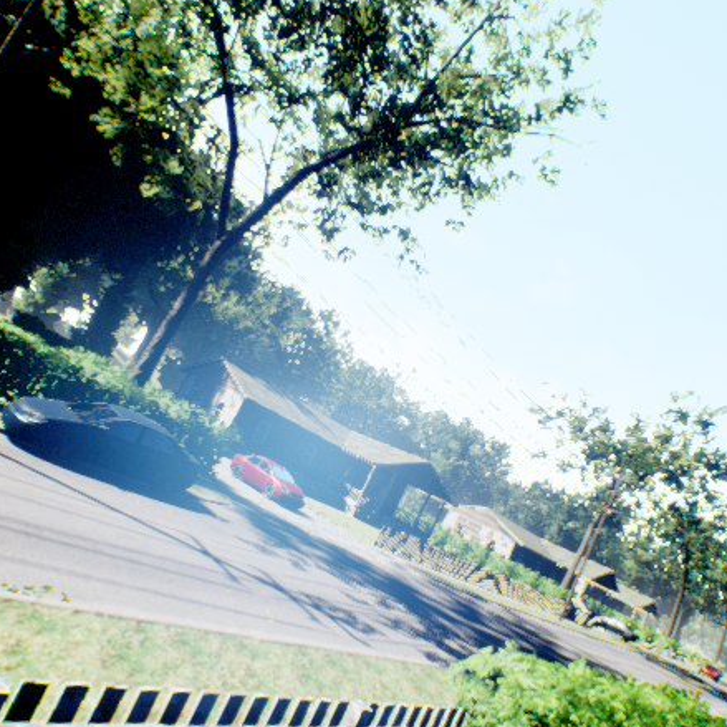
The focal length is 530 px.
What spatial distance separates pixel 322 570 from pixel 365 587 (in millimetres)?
1596

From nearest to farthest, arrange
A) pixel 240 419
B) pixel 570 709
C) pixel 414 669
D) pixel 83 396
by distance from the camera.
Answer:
1. pixel 570 709
2. pixel 414 669
3. pixel 83 396
4. pixel 240 419

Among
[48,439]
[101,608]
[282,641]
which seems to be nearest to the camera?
[101,608]

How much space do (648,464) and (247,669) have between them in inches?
1638

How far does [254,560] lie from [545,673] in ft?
26.2

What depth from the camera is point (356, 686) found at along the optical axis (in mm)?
7208

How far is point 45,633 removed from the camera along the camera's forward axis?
4.90 m

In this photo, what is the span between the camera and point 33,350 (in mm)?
15962

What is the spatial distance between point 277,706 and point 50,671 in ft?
8.17

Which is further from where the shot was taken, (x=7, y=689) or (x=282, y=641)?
(x=282, y=641)

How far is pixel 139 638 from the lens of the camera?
5.66 m

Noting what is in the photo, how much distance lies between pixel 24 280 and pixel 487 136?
41.4 meters

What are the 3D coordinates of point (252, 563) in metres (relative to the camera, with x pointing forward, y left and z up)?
(11.63, 2.52, -4.60)

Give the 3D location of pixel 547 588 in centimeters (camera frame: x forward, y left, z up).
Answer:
(4349, -1574, -1942)

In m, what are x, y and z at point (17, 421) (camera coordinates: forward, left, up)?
(12.08, 7.93, -1.39)

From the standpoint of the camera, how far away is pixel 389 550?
28777 mm

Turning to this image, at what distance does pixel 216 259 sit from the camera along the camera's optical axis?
20822 millimetres

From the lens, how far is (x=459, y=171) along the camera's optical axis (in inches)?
962

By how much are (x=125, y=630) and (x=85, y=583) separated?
1.36 m

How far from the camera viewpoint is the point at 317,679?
679cm

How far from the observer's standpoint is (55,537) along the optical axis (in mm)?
7705

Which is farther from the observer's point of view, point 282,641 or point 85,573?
point 282,641
